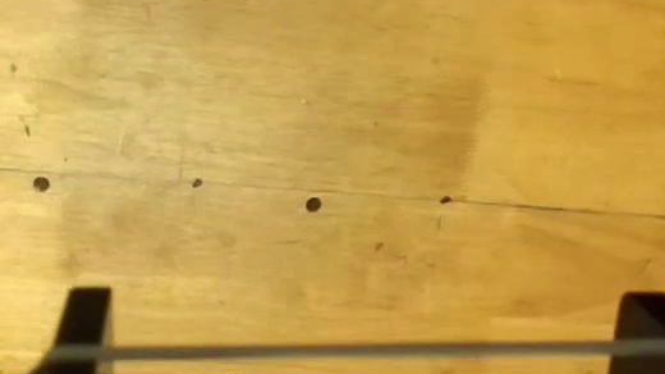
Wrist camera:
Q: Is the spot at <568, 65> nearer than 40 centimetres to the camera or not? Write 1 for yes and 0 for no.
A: 0
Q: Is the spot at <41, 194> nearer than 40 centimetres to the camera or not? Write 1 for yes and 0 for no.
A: 0
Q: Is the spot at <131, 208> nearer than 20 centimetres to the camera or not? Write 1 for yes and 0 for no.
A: 0
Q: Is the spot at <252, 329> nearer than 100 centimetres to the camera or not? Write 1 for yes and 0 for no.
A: 1
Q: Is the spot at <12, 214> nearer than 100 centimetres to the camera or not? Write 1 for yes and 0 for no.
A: 1
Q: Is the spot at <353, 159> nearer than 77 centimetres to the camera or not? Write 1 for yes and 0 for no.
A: 1
